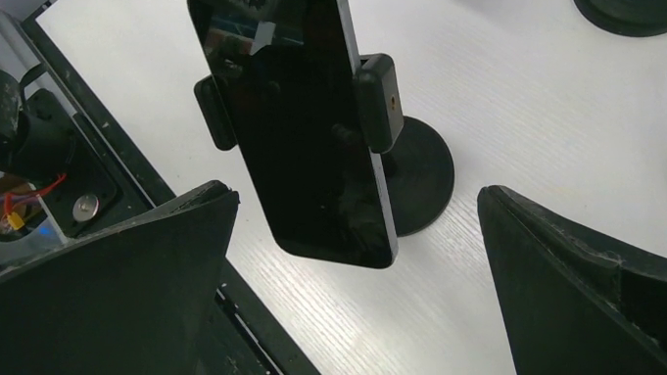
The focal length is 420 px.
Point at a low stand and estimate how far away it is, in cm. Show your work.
Pixel: (419, 169)
Endpoints: (408, 117), (429, 223)
Size in pixels = sqrt((429 - 408)^2 + (223 - 117)^2) = 108 px
Real size ≈ 10.1 cm
Distance from the camera = focal length * real size / size in pixels = 420 * 10.1 / 108 = 39.3 cm
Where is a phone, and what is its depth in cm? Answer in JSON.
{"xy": [284, 62], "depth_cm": 16.8}
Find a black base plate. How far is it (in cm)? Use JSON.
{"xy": [636, 7], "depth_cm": 38.3}
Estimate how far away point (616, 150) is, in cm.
35.7
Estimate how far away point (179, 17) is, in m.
0.52
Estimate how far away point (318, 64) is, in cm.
16.3
